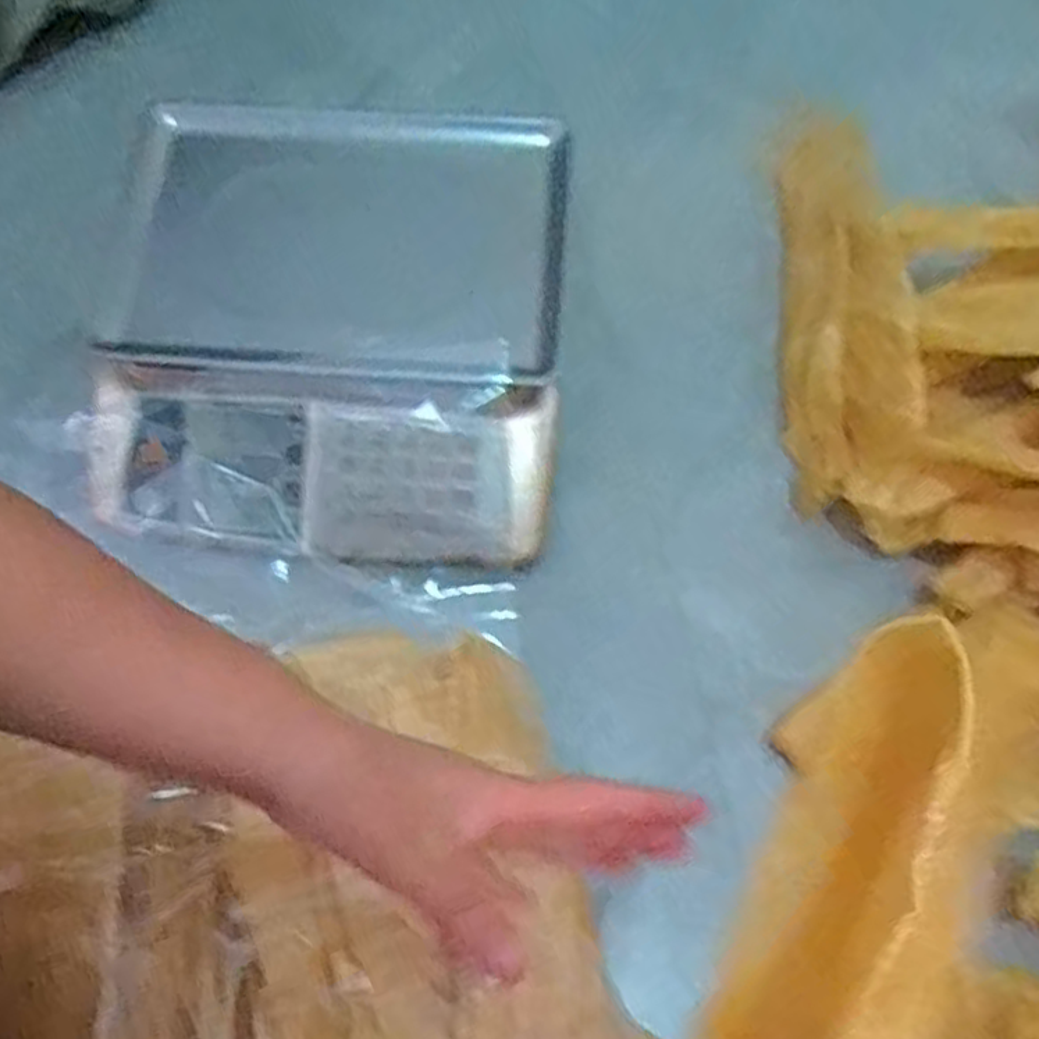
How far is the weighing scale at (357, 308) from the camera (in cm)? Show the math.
Edges: (95, 341), (559, 341)
Physical span ≈ 36.3 cm
Span in pixels = 559 − 95 = 464 px
Focal length ≈ 920 px
Distance = focal length × physical span / span in pixels = 920 × 36.3 / 464 = 72.0 cm
